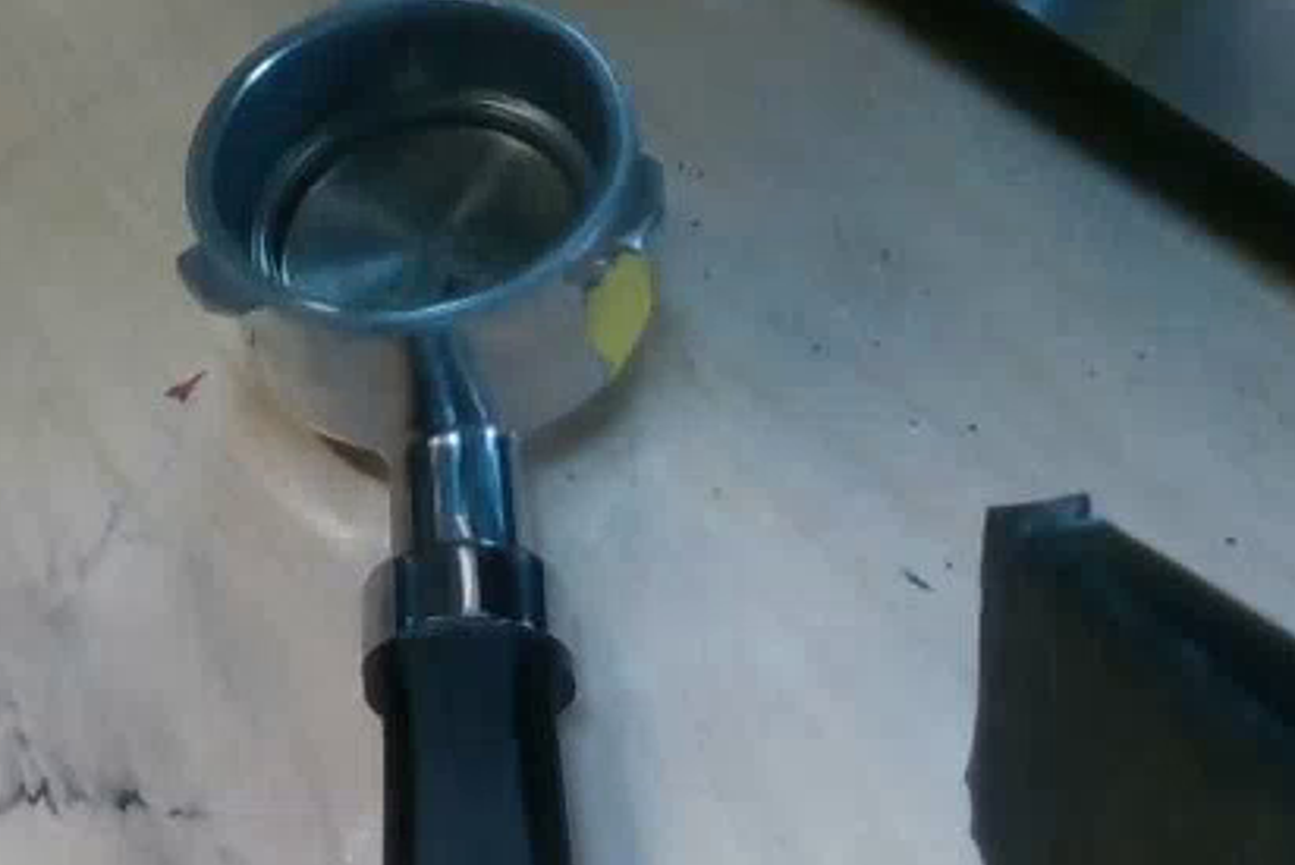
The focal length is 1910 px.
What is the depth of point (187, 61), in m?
0.313
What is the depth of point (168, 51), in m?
0.315
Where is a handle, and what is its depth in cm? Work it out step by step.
Location: (466, 693)
Edges: (387, 810), (562, 803)
Size in pixels = √((562 − 387)² + (810 − 803)²) = 175 px
Actual size ≈ 2.0 cm
Depth = focal length × actual size ÷ size in pixels = 1910 × 2.0 ÷ 175 = 21.8 cm
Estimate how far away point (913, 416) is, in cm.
26.4
